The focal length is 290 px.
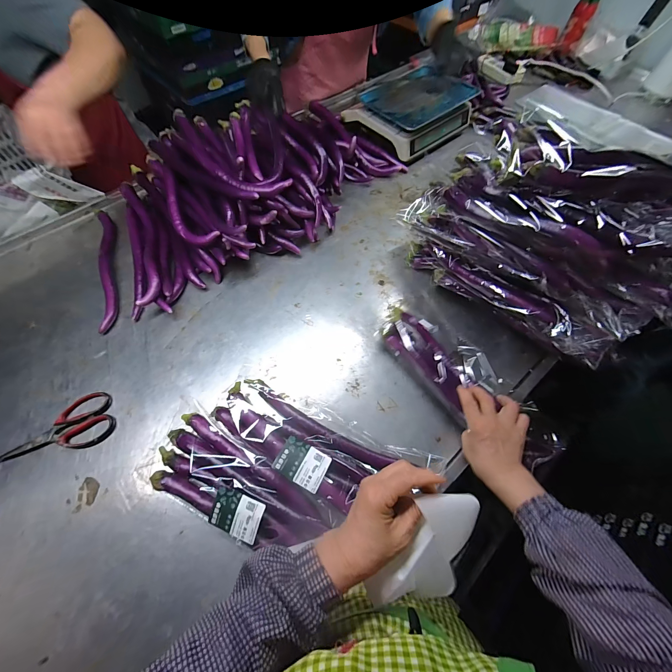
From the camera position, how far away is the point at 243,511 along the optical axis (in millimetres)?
433

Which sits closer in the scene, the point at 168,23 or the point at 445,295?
the point at 445,295

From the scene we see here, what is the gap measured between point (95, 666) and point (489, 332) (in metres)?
0.852

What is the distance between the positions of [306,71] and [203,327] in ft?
3.240

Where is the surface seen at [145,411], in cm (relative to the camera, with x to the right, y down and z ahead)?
(-36.8, 14.5, 55.4)

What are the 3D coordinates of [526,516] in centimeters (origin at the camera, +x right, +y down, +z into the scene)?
(24.8, 23.5, 37.3)

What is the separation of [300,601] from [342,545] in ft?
0.187

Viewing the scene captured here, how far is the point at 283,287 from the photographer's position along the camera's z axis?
2.287 ft

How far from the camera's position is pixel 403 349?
0.566m

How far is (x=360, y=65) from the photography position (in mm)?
1052

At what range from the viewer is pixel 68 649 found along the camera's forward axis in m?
0.406

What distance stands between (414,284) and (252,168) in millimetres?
489

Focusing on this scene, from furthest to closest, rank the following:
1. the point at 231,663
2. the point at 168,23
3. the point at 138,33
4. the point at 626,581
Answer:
1. the point at 138,33
2. the point at 168,23
3. the point at 626,581
4. the point at 231,663

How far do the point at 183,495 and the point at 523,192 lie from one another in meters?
0.740

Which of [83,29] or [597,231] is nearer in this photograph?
[597,231]

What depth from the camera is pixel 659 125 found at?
3.592ft

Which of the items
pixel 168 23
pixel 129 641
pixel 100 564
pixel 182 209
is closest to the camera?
pixel 129 641

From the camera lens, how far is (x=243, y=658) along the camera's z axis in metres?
0.242

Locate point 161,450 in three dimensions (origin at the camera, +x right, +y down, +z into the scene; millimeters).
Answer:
(-306, 200, 503)

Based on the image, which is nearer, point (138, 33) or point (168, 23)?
point (168, 23)

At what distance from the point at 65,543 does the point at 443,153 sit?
1282 mm

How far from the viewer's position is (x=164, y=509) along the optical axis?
0.477 metres

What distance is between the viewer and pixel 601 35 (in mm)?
1136
